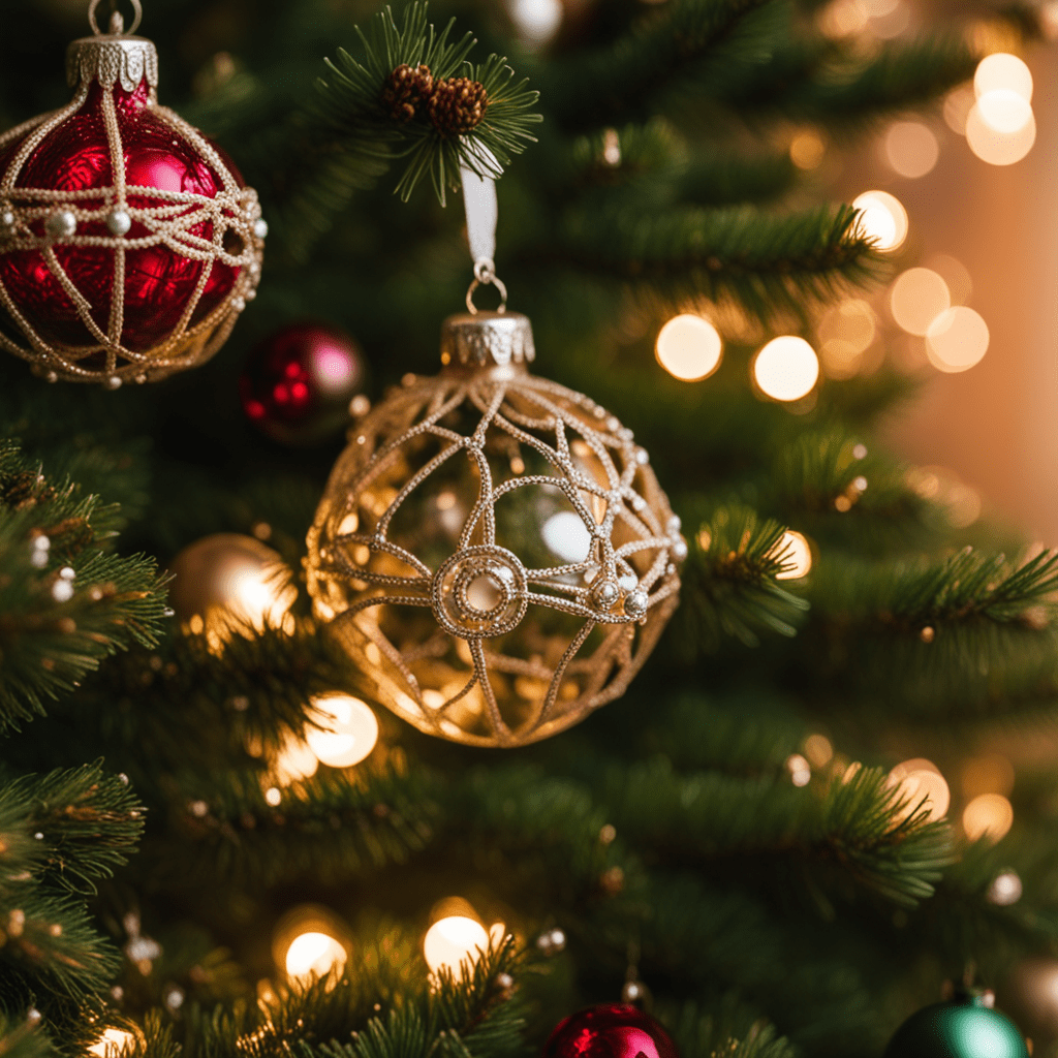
3D dist the pine branch seen at <789, 827> to the gold ornament cap seen at <487, 340>: 14 cm
pixel <938, 601> depth estimate: 34 cm
camera range to the pine cone cluster seen at <436, 99>: 29 cm
closest to lens, the pine branch seen at <789, 827> or the gold beaded ornament seen at <493, 547>: the gold beaded ornament
far object pixel <134, 454> vs pixel <952, 717>: pixel <952, 717>
the small red bauble seen at <302, 383> z distance from camera: 35 cm
farther target (the gold ornament cap seen at <487, 340>, pixel <407, 901>): pixel <407, 901>
